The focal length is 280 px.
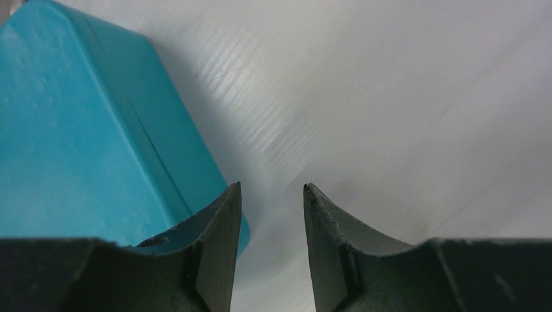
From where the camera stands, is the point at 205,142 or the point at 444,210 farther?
the point at 205,142

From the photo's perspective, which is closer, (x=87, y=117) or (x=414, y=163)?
(x=87, y=117)

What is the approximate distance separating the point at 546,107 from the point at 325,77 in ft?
0.41

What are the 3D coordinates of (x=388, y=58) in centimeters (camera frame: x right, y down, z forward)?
(6.9, -6.0, 16.9)

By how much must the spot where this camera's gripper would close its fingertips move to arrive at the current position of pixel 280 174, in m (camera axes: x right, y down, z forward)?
(0.006, -0.005, 0.045)

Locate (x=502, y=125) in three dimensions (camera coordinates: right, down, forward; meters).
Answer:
(0.132, -0.018, 0.162)

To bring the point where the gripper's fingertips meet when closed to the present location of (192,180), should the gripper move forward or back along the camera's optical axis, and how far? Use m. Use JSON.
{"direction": "forward", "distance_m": 0.022}

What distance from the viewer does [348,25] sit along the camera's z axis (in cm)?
17.1

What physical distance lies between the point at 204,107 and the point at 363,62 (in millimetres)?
110

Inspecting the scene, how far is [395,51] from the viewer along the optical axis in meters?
0.17

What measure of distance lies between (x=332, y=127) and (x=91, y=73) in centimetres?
13.9

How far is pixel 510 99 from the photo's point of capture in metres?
0.16

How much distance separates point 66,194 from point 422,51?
0.722 ft

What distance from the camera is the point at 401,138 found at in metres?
0.17

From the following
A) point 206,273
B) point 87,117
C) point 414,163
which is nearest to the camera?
point 206,273

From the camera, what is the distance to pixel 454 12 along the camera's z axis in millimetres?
159

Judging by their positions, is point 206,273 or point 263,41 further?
point 263,41

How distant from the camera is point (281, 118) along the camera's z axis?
0.19 metres

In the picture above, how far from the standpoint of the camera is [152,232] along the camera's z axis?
150 mm

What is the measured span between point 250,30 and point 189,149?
88 mm

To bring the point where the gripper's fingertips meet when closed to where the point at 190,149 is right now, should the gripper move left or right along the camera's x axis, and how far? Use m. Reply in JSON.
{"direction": "left", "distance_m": 0.054}

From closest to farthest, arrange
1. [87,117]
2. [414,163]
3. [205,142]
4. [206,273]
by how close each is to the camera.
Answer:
1. [206,273]
2. [87,117]
3. [414,163]
4. [205,142]

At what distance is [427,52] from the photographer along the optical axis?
0.16 m

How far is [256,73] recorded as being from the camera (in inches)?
7.39

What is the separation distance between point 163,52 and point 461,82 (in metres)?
0.19

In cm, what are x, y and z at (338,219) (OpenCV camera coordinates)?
(2.1, 2.1, 9.4)

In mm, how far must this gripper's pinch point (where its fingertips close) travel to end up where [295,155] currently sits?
47
